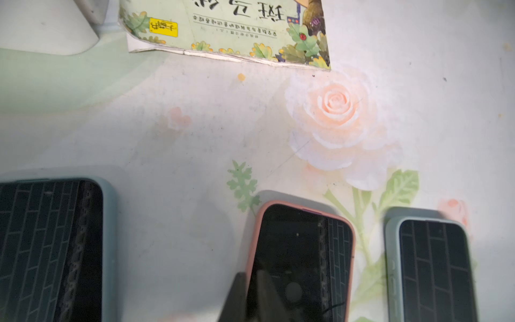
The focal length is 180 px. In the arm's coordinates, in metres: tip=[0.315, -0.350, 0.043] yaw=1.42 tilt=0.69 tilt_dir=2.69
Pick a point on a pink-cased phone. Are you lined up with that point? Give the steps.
Pink-cased phone: pixel (269, 204)
Spot straight below the gripper: (242, 260)
Offset right in the picture: about 0.017 m
Offset up in the picture: about 0.035 m
Picture right, in the arm's axes = (cos(yaw), sin(yaw)) = (cos(1.42), sin(1.42)) = (0.150, 0.989)
Picture up, in the arm's axes = (-sin(yaw), cos(yaw)) = (-0.989, 0.150)
Move = offset right * picture right + offset up * picture up = 0.017 * (0.150, 0.989) + 0.035 * (-0.989, 0.150) = (-0.032, 0.022) m
New position = tip + move = (0.315, -0.350) + (-0.032, 0.022) = (0.283, -0.328) m
Distance to move = sqrt((-0.032)^2 + 0.022^2) = 0.039 m
Lined up (within 0.02 m)? 0.039 >= 0.02, so no
